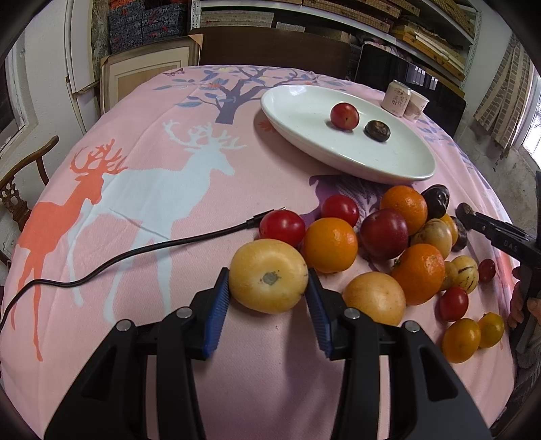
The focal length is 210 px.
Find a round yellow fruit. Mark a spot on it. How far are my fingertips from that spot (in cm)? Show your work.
Where the fingertips would meet: pixel (267, 277), depth ≈ 13.1 cm
Round yellow fruit: pixel (267, 269), depth ≈ 10.3 cm
Forward = object depth − fingertip depth = 10.3 − 13.1 = -2.8 cm
Right of the fingertips ≈ 0.0 cm
Down from the fingertips ≈ -1.2 cm
Total distance = √(forward² + right² + down²) = √((-2.8)² + 0.0² + (-1.2)²) = 3.0 cm
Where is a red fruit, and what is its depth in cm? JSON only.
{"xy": [384, 234], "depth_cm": 13.0}
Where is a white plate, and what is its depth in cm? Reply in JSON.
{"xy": [297, 110], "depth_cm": 27.6}
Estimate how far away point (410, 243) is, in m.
0.157
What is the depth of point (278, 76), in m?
0.426
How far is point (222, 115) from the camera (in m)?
0.255
